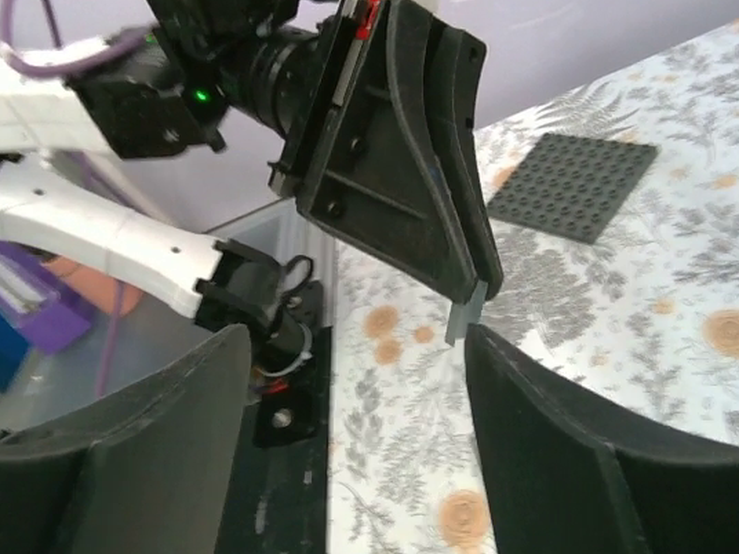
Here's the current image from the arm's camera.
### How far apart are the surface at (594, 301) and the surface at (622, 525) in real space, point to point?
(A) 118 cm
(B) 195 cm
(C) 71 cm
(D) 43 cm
(D) 43 cm

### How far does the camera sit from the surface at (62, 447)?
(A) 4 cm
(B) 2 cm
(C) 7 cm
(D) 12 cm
(C) 7 cm

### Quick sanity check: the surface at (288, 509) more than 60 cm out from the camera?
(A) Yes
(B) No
(B) No

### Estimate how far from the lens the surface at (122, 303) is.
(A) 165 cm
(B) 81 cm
(B) 81 cm

